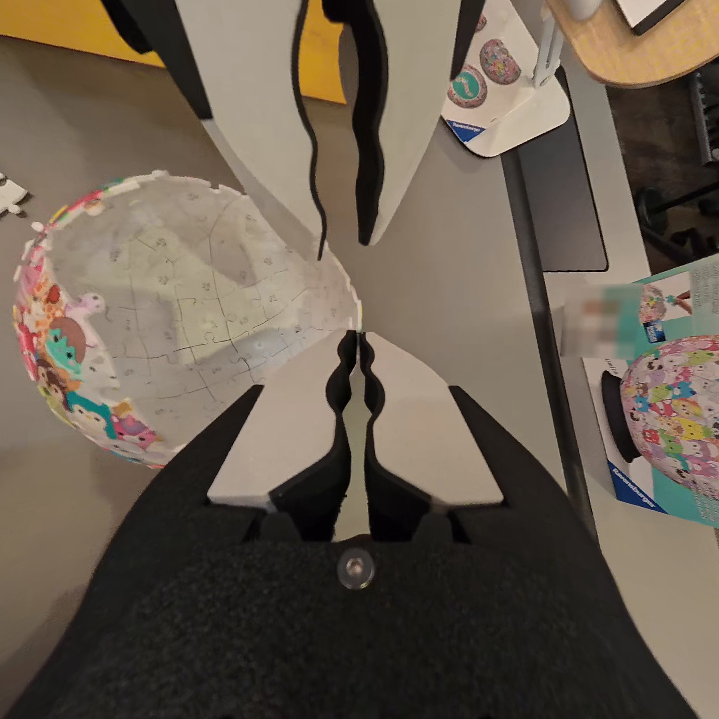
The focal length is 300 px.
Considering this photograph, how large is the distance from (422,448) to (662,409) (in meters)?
0.28

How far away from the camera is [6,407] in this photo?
171 millimetres

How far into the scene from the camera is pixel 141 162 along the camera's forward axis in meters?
0.21

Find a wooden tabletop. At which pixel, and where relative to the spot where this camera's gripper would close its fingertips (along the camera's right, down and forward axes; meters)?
(642, 46), offset (0.159, -0.166, 0.027)

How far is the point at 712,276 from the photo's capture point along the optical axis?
8.01 inches

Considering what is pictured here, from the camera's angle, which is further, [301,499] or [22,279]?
[22,279]

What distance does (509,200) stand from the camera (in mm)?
300

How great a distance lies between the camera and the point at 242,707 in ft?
0.12

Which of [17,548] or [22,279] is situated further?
[17,548]

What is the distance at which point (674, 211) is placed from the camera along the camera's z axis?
1.49 m

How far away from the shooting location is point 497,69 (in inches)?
11.85

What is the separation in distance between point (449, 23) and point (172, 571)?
0.14m

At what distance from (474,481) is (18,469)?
24.1cm

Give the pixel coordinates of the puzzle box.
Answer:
[661,389]

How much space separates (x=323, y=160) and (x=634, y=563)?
45.2 cm

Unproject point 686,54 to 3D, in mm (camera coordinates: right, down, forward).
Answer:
(177, -165, 163)

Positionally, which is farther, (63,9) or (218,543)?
(63,9)

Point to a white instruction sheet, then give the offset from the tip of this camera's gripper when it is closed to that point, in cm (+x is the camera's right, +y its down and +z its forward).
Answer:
[505, 97], offset (14.6, -25.1, 15.8)

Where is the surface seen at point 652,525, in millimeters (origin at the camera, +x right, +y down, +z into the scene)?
(282, 160, 290)

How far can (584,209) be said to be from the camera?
32.9 cm
